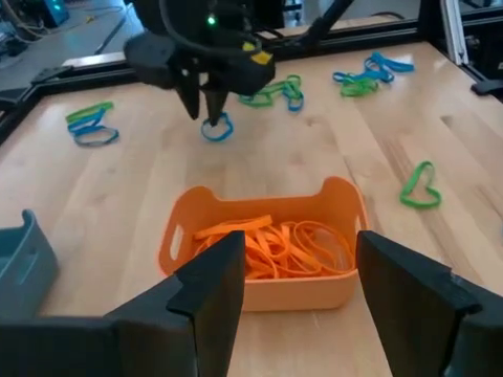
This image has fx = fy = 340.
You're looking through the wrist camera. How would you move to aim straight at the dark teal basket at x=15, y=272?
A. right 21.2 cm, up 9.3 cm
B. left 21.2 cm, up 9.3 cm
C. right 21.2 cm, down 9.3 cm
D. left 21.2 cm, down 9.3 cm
D
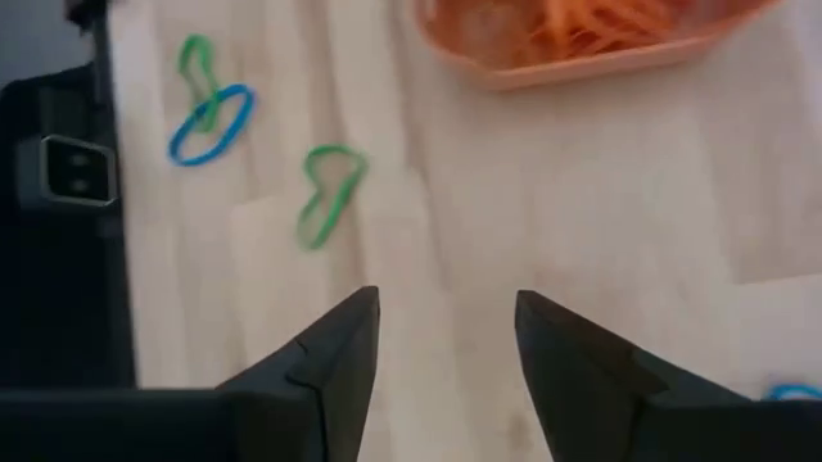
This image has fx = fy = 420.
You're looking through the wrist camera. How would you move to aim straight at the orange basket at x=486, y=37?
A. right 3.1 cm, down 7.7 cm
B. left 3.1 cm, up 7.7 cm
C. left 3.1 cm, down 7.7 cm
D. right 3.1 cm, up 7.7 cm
D
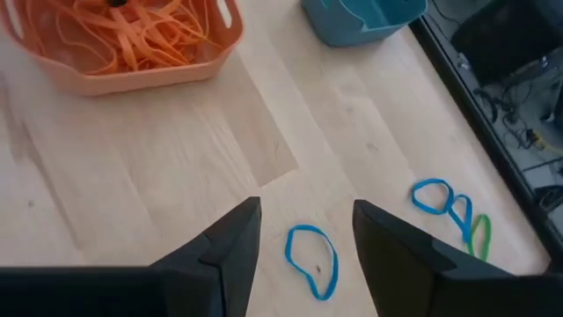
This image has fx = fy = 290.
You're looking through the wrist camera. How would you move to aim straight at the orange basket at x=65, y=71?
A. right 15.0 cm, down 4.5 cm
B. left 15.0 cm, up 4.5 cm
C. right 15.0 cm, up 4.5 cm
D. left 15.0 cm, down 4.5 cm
B
